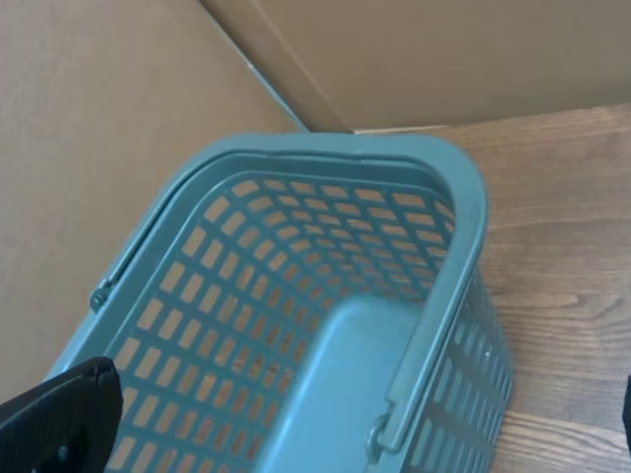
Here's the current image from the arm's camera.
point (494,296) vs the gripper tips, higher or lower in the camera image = higher
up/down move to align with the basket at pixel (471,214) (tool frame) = down 3.9 cm
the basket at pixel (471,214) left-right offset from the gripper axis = right 5.8 cm
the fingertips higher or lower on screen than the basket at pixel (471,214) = lower
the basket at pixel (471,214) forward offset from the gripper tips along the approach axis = 15.7 cm
